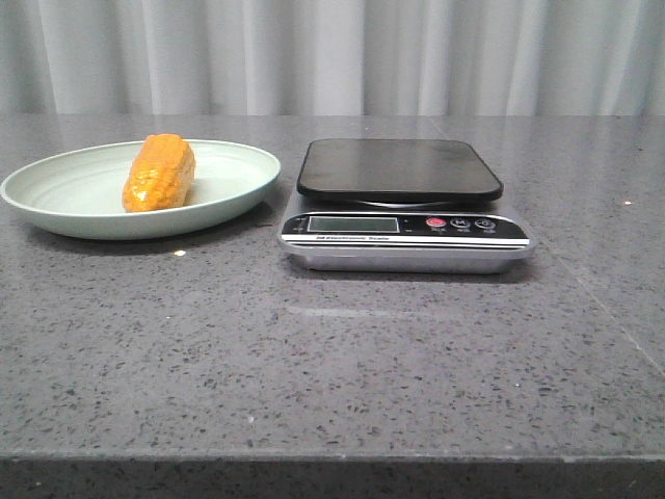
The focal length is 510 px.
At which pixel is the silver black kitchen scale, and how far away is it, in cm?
(399, 206), 33.1 cm
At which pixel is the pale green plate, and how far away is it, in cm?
(79, 191), 42.5 cm
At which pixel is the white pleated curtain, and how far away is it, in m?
(58, 57), 0.736 m
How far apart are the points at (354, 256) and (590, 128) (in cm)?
65.8
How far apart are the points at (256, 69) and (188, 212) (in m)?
0.487
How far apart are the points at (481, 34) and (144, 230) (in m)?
0.671
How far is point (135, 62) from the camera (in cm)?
81.7
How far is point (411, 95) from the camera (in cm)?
80.0
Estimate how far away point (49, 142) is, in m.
0.872
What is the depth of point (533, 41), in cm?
72.0
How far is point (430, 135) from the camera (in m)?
0.769
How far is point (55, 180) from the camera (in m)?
0.418
